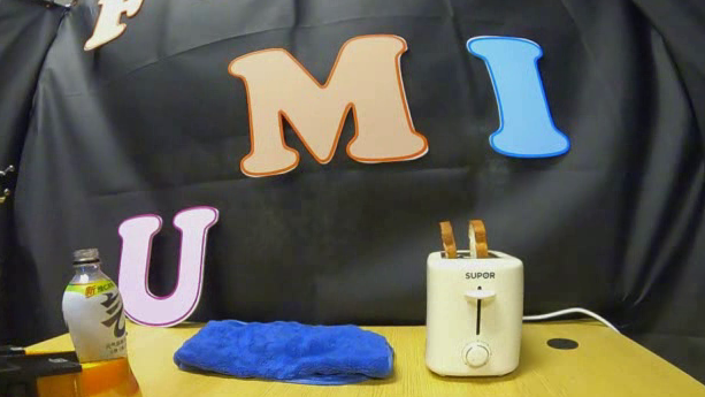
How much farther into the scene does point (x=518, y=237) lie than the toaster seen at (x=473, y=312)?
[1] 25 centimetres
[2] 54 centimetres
1
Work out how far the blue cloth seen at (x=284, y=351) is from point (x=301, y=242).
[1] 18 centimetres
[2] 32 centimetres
2
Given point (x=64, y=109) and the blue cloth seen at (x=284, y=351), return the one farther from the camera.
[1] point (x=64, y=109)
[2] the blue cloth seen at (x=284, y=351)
1
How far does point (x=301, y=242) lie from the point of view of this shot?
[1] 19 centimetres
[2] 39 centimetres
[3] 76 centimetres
3
